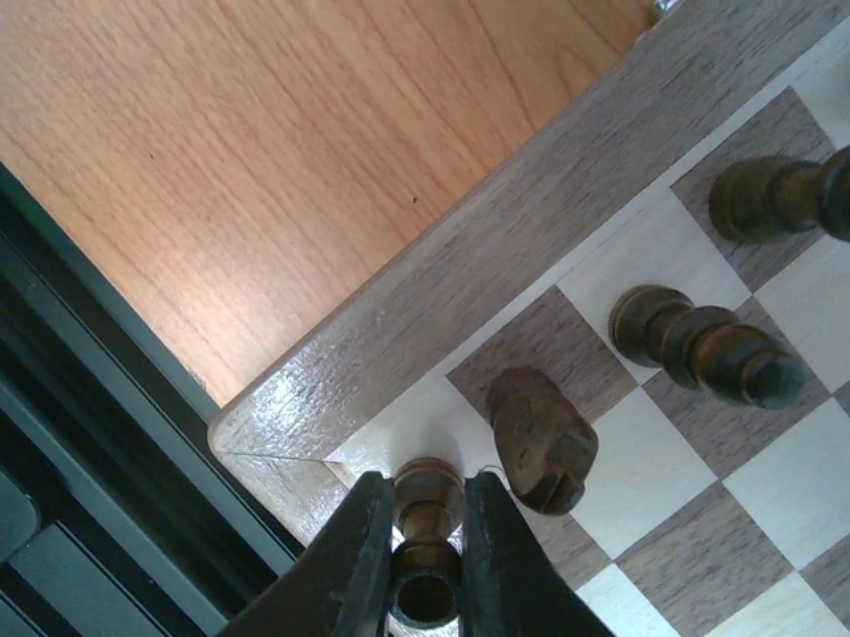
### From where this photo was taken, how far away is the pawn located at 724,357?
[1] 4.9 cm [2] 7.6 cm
2

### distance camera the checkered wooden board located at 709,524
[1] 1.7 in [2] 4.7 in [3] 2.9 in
2

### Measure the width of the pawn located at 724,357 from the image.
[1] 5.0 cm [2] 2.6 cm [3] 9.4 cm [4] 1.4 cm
4

